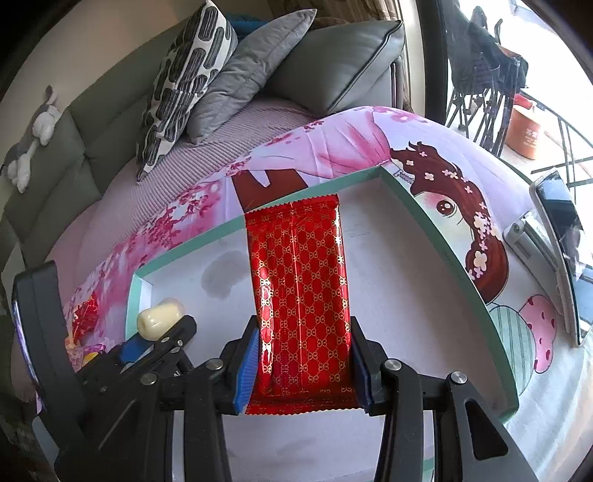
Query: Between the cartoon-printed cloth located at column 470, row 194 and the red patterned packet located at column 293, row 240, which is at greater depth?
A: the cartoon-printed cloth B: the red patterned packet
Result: A
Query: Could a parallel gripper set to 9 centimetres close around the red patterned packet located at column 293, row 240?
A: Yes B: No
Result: A
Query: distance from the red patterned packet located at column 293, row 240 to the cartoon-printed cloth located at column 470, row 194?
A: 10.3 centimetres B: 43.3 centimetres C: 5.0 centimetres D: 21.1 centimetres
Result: D
